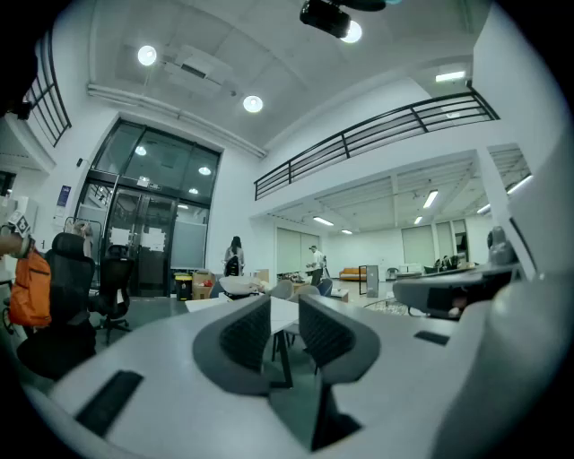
In this image, the depth of point (183, 200) is roughly 2.98 m.
Point (259, 227) and point (323, 134) sit about 3.17 m from each other.
Of point (298, 245) and point (185, 303), the one nearer the lens is point (185, 303).
Point (323, 134) lies at roughly 2.79 m from the camera.
In this image, the depth of point (259, 227) is roughly 4.25 m.
